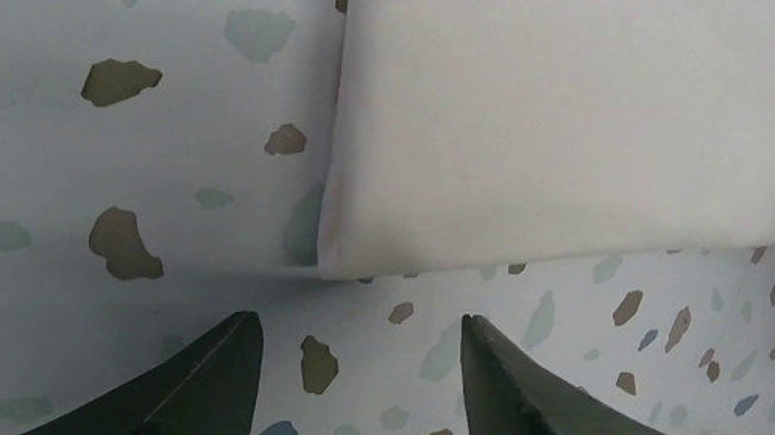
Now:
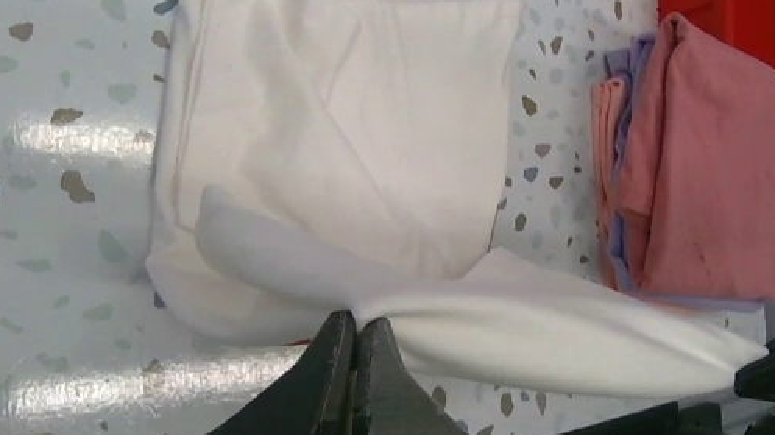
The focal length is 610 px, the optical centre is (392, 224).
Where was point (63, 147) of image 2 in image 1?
[104, 156]
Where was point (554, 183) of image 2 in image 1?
out of view
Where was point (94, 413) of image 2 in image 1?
out of view
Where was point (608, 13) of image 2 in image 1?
out of view
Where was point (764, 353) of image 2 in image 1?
out of view
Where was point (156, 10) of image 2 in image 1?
out of view
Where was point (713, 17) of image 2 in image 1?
out of view
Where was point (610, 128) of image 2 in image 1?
out of view
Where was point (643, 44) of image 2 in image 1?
out of view
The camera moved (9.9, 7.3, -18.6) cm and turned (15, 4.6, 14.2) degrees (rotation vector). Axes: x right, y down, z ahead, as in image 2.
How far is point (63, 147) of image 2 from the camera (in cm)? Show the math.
Same point in image 1: (104, 156)
Lens distortion: small
Corrected for the turn = (104, 156) rotated by (-15, -4.6, -14.2) degrees = (47, 400)
Disparity in y = 400 - 147 = 253 px
Pixels from centre = 400 - 224 = 176 px
Depth = (focal length · move down - pixels from centre · move ahead) / disparity = (610 · 7.3 - 176 · (-18.6)) / 253 = (4453 - (-3273.6)) / 253 = 7726.6 / 253 = 30.5 cm
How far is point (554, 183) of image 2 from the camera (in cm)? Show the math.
Same point in image 1: out of view, so can't triangulate
Depth by eye ≈ 52.0 cm
